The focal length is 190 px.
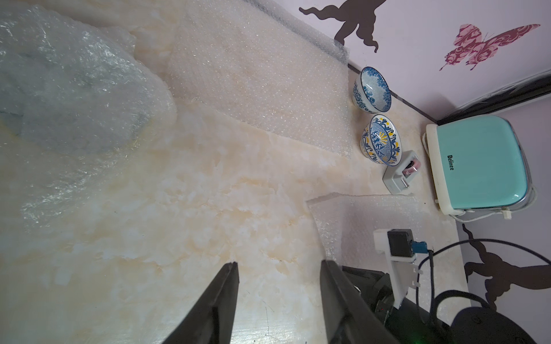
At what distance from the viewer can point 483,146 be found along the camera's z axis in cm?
53.3

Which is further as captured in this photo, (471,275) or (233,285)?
(471,275)

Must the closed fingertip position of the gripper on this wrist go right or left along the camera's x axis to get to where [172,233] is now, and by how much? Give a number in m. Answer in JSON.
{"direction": "left", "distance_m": 0.136}

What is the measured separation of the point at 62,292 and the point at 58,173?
12.2 centimetres

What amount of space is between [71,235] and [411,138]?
774mm

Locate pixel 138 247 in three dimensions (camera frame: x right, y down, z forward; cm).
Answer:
(-16.6, 8.9, 23.1)

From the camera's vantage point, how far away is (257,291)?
0.284 meters

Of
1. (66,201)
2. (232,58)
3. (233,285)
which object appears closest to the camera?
(233,285)

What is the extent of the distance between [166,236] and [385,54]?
666 millimetres

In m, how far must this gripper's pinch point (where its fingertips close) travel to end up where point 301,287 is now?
0.264

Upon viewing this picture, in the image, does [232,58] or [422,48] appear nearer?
[232,58]

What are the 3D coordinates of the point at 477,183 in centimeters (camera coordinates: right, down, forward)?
(55.7, 4.2, 53.3)

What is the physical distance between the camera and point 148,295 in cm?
22.6

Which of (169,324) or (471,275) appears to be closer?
(169,324)

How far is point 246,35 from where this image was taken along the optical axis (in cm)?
38.0

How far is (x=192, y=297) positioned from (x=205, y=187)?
133 mm

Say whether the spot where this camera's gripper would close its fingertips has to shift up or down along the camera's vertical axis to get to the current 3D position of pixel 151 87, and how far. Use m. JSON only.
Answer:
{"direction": "up", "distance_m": 0.134}

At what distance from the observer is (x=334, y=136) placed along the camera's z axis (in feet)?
1.429

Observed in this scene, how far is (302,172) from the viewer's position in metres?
0.372

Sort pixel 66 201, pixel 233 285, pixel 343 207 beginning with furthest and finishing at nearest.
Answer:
pixel 343 207, pixel 66 201, pixel 233 285

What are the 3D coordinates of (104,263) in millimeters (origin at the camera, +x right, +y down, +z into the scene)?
(-192, 100, 214)

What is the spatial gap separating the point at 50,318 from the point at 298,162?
1.160ft

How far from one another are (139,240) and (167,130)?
14.0 centimetres

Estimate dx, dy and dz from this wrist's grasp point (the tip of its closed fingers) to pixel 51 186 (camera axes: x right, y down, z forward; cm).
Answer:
(-19.2, -3.6, 6.8)

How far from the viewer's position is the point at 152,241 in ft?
0.784

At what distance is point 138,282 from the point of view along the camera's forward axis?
22.4 cm

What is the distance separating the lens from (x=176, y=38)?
12.28 inches
